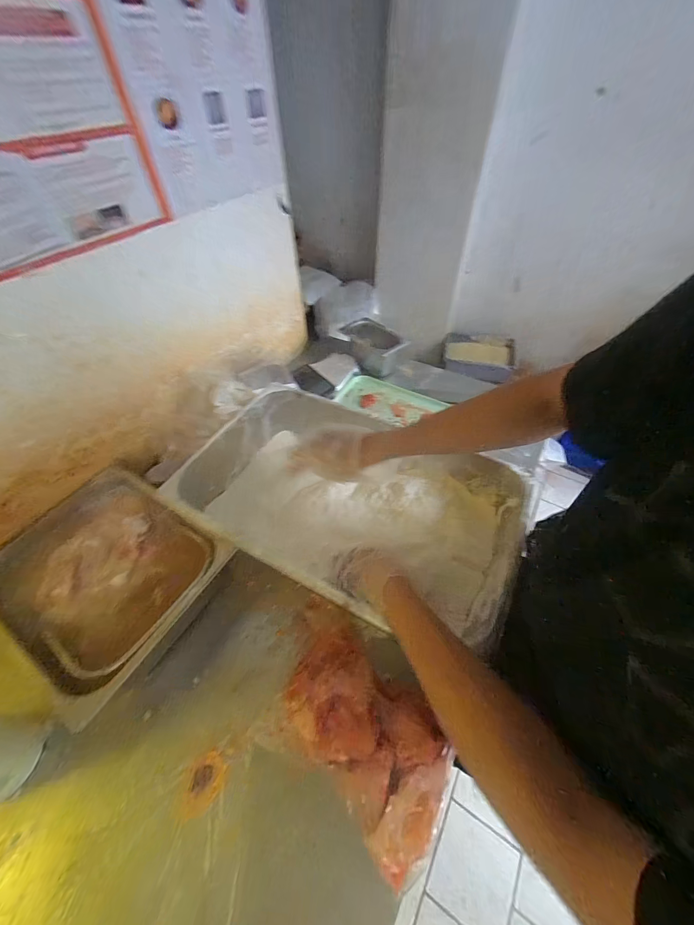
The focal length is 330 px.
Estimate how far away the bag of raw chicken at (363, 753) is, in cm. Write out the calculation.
Opposite edges: (304, 642), (433, 840)
Physical size ≈ 29.4 cm
Size in pixels = √((433 - 304)² + (840 - 642)²) = 236 px
Distance from the camera = focal length · physical size / size in pixels = 330 · 29.4 / 236 = 41.1 cm
